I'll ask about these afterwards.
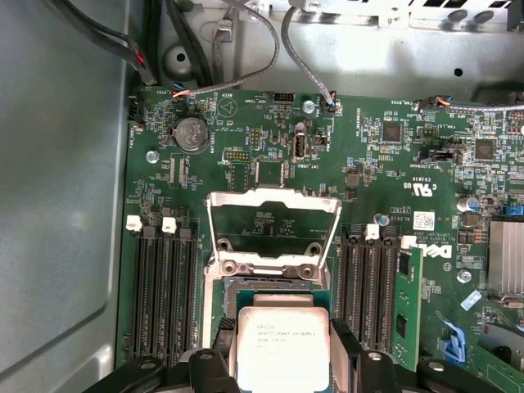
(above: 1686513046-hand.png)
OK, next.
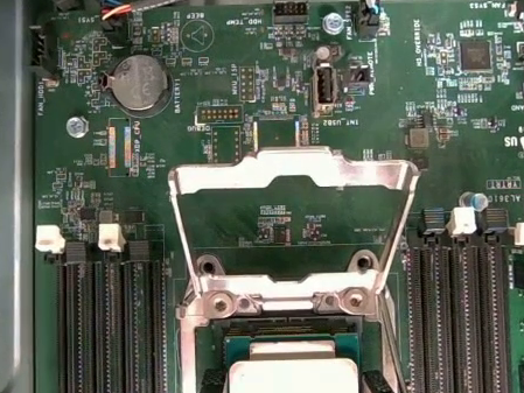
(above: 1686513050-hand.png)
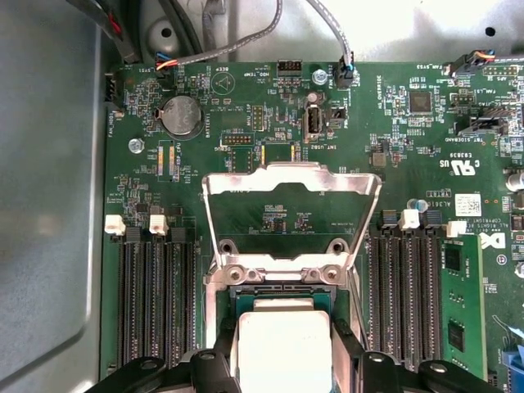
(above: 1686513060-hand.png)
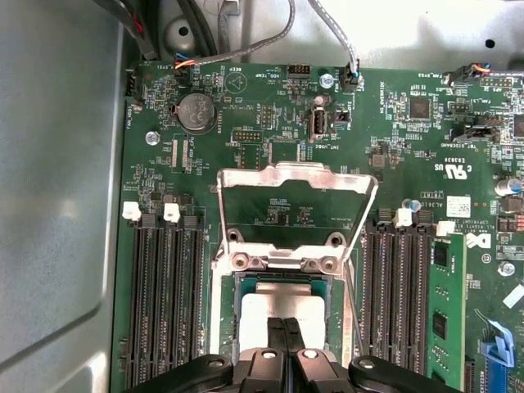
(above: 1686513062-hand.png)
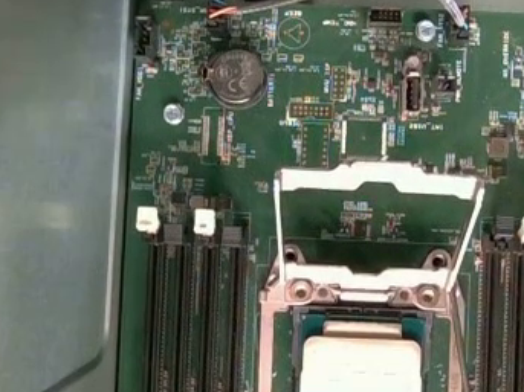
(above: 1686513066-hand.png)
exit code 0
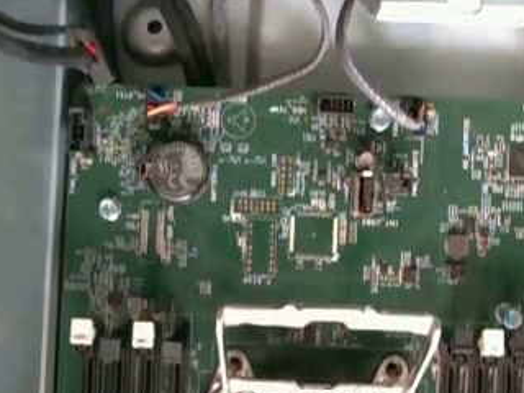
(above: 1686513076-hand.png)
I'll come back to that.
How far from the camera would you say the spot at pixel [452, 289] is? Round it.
Roughly 9 inches.

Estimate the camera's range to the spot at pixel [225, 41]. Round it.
Roughly 10 inches.

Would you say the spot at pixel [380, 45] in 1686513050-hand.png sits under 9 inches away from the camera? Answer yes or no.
Yes.

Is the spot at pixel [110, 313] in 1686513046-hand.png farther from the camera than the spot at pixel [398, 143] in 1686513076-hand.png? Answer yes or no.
No.

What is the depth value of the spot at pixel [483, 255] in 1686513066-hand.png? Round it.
Roughly 9 inches.

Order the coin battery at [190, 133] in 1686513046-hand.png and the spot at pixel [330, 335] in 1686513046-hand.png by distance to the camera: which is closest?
The spot at pixel [330, 335] in 1686513046-hand.png.

